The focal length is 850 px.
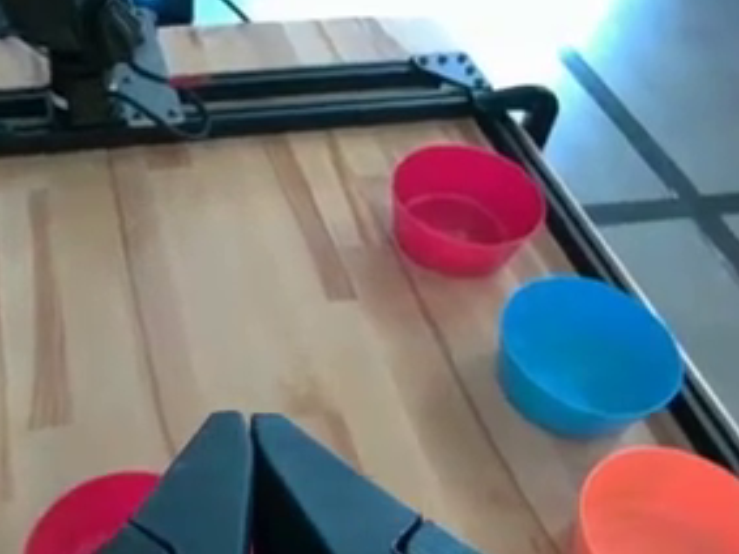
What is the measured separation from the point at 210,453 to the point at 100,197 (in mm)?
629

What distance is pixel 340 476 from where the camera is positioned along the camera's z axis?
8.8cm

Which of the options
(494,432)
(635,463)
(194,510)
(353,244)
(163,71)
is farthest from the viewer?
(163,71)

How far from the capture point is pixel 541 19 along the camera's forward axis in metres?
2.932

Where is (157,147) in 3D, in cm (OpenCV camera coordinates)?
(-18.7, -11.5, 74.0)

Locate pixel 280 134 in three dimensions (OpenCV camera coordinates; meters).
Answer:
(-0.083, -0.130, 0.782)

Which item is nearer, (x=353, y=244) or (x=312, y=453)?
(x=312, y=453)

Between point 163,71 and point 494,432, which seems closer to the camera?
point 494,432

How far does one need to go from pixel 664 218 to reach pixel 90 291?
6.339 feet

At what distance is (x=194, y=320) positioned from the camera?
61.2 centimetres

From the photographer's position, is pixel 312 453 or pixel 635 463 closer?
pixel 312 453

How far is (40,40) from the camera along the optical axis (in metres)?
0.631

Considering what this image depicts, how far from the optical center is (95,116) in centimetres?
70.9

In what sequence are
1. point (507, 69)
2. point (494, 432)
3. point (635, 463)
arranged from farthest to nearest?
point (507, 69)
point (494, 432)
point (635, 463)

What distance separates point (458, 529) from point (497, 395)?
113 mm

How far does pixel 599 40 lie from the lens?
288.8cm

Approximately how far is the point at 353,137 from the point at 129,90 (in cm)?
20.8

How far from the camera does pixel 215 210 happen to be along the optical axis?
697 millimetres

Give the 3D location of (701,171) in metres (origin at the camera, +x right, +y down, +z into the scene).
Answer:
(0.844, -0.274, 2.469)

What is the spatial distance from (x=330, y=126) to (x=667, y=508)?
42.6cm

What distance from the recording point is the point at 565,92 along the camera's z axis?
2636 millimetres

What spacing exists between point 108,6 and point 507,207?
1.167 ft

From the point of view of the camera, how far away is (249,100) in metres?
0.788
